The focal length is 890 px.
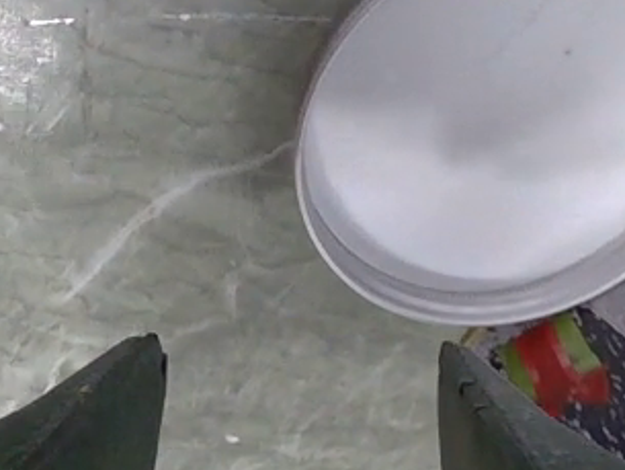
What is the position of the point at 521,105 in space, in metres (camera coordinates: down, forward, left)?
(-0.025, 0.173, -0.041)

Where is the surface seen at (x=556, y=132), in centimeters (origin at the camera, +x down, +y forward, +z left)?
(-2.1, 17.8, -4.9)

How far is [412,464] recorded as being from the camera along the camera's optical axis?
23.3cm

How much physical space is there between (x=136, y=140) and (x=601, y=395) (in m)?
0.103

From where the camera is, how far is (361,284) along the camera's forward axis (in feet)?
0.598

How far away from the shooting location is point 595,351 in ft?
0.591

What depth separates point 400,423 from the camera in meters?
0.223

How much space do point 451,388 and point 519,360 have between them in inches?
2.90

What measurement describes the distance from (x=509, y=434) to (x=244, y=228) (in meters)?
0.094

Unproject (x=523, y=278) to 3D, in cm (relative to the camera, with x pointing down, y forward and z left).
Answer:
(1.0, 19.8, -4.8)

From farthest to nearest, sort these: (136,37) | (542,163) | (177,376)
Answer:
(177,376) > (542,163) > (136,37)

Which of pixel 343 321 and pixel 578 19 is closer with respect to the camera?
pixel 578 19

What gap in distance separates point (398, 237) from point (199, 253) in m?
0.042

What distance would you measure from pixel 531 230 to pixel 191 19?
8.5 cm

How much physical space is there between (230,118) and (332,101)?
0.064ft

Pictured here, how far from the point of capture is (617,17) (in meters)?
0.164

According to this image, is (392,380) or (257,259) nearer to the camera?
(257,259)

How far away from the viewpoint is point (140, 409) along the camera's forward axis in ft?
0.422

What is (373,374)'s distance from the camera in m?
0.212

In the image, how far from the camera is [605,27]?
0.165 metres

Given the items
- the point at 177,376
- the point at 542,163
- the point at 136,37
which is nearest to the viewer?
the point at 136,37

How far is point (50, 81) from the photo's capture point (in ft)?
0.523
